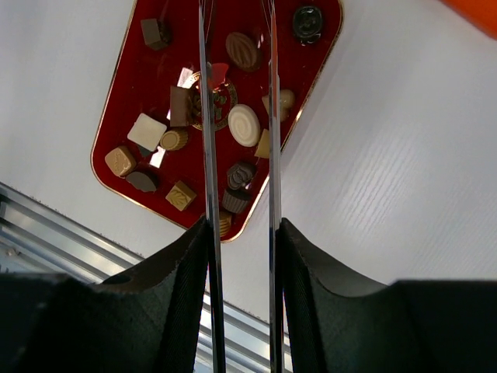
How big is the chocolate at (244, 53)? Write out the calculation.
Physical size ≈ 3.6 cm
Edge pixels: (227, 36), (258, 67)
Size in the image = √((258 - 227)² + (67 - 36)²) = 44 px
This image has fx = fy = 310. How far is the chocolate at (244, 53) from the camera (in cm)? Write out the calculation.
Distance from the camera = focal length × physical size / size in the image = 310 × 3.6 / 44 = 25.4 cm
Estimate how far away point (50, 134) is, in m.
0.32
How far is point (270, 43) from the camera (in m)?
0.26
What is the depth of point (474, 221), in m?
0.26
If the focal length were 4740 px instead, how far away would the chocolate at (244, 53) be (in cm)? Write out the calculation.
Distance from the camera = focal length × physical size / size in the image = 4740 × 3.6 / 44 = 387.8 cm
